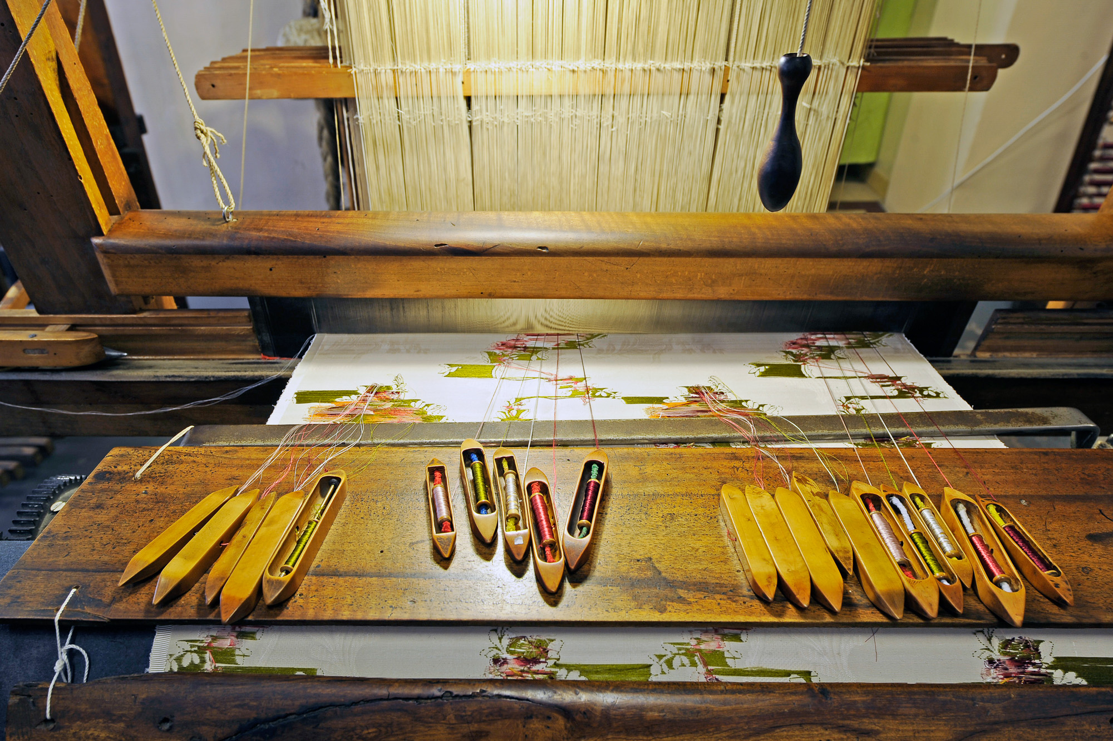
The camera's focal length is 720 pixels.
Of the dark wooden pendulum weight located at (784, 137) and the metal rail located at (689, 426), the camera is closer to the dark wooden pendulum weight.
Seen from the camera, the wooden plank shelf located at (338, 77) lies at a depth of 30.3 inches.
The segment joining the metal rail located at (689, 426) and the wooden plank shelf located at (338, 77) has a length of 20.4 inches.
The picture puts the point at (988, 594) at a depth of 19.2 inches.
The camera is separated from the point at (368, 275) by 27.0 inches.
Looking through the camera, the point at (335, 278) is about 27.0 inches away.
